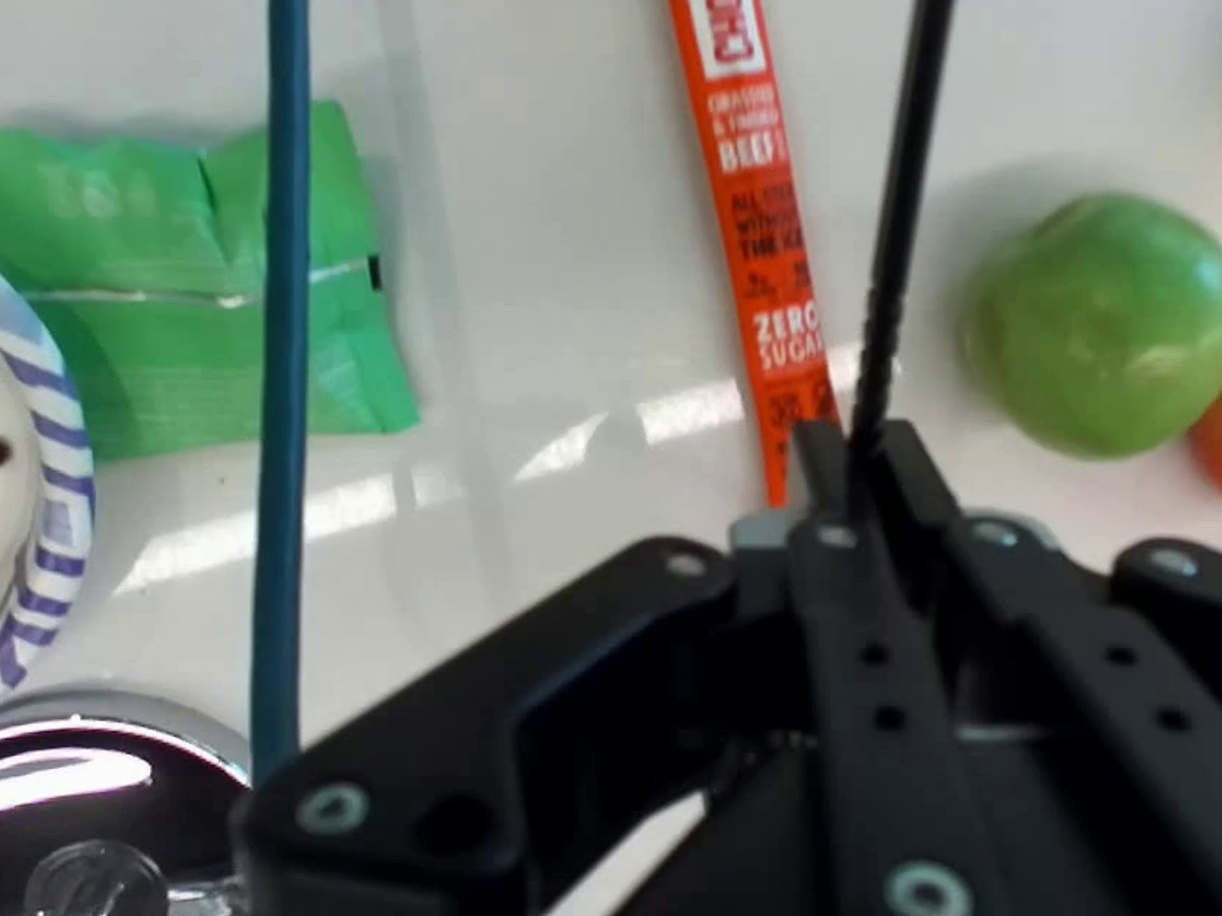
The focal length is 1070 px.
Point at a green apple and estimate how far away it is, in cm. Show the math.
Position in the image: (1106, 316)
Edge pixels: (1012, 418), (1202, 228)
Size in pixels = √((1202 - 1012)² + (418 - 228)²) = 269 px
Physical size ≈ 6.9 cm
Depth = focal length · physical size / size in pixels = 1070 · 6.9 / 269 = 27.4 cm
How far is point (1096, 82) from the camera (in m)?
0.319
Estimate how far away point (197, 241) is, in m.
0.267
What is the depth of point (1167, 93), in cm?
32.3
